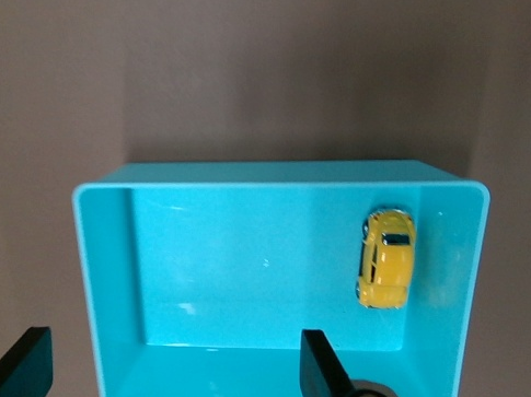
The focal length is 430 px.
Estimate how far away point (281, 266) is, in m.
0.445
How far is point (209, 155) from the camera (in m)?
0.419
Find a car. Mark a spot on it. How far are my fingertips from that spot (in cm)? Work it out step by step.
Where the fingertips would meet: pixel (178, 337), depth ~ 16.4 cm
Car: pixel (384, 277), depth ~ 40.0 cm
Forward = object depth - fingertip depth = 40.0 - 16.4 = 23.6 cm
Right of the fingertips ~ 18.1 cm
Down from the fingertips ~ 3.2 cm
Total distance = sqrt(forward**2 + right**2 + down**2) = sqrt(23.6**2 + 18.1**2 + 3.2**2) = 29.9 cm
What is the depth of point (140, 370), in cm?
44.9
